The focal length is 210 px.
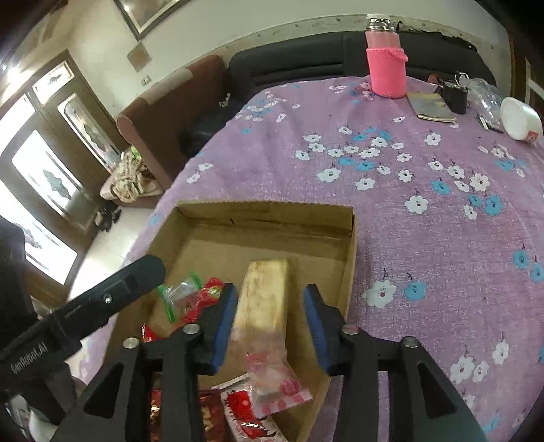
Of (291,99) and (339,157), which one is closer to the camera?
(339,157)

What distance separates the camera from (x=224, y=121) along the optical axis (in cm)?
111.9

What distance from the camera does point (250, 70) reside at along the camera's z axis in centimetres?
110.7

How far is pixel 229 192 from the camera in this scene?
26.5 cm

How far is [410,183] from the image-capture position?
18.5 cm

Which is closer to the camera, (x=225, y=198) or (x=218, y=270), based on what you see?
(x=218, y=270)

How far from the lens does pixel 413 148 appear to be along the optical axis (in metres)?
0.211

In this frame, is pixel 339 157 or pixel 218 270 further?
pixel 339 157

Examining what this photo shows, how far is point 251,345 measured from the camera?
0.432 feet

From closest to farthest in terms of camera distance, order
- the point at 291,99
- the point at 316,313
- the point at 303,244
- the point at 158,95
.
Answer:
the point at 316,313, the point at 303,244, the point at 291,99, the point at 158,95

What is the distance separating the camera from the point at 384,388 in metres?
0.104

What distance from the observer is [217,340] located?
72 mm

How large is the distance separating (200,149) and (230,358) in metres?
1.248

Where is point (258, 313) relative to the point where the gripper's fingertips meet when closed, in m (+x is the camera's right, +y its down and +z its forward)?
(-0.009, 0.021, 0.015)

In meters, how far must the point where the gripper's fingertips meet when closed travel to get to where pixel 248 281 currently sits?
0.038

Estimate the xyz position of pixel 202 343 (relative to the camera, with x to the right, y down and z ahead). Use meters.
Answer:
(-0.026, 0.042, 0.069)

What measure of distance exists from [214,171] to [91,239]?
9.564 ft

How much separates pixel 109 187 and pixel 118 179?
241mm

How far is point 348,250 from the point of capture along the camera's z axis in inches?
6.69

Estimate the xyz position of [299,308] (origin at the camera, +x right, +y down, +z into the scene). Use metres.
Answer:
(0.024, 0.060, 0.160)

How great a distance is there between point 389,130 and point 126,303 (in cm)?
35.5

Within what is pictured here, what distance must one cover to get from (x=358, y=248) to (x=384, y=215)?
44mm

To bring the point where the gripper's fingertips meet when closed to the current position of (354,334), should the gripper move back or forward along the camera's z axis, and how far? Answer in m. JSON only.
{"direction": "back", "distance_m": 0.061}

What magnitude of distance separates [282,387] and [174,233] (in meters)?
0.205

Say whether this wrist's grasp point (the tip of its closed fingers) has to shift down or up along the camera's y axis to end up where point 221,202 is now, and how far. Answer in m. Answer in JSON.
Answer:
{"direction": "up", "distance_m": 0.069}

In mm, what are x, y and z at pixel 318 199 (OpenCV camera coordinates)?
(51, -37, 214)

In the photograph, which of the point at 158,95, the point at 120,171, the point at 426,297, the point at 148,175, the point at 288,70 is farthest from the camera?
the point at 120,171
